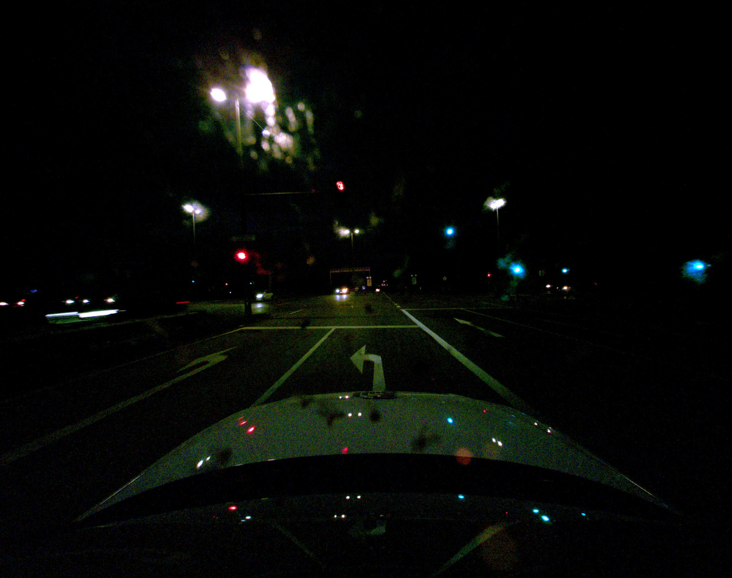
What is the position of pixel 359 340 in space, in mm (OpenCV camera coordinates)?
(-321, 1507, 7845)

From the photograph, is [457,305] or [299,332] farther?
[457,305]

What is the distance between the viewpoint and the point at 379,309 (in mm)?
18202

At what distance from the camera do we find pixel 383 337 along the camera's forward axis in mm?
8190

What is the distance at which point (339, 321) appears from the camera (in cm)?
1232

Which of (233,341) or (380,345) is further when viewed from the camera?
(233,341)

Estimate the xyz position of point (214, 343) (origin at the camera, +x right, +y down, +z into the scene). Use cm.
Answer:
(-449, 160, 784)

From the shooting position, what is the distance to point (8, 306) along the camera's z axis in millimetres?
24254

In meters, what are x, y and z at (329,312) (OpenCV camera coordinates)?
(-2.65, 1.55, 17.21)

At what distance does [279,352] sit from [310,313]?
1004cm

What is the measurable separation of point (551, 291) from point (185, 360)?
43462 mm

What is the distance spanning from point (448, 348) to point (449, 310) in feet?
34.2

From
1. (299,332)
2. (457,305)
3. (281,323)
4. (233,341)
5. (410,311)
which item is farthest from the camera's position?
(457,305)

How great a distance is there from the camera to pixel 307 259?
48663 mm

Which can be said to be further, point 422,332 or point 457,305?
point 457,305

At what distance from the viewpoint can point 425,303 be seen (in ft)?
77.2

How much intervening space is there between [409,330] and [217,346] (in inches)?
230

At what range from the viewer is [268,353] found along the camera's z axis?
661cm

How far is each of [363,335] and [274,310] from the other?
42.3ft

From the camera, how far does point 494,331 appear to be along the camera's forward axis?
8.90 metres

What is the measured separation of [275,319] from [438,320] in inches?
311

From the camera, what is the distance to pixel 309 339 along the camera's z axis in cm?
820

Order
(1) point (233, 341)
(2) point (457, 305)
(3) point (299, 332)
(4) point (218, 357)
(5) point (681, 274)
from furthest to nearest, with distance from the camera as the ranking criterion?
(5) point (681, 274) → (2) point (457, 305) → (3) point (299, 332) → (1) point (233, 341) → (4) point (218, 357)
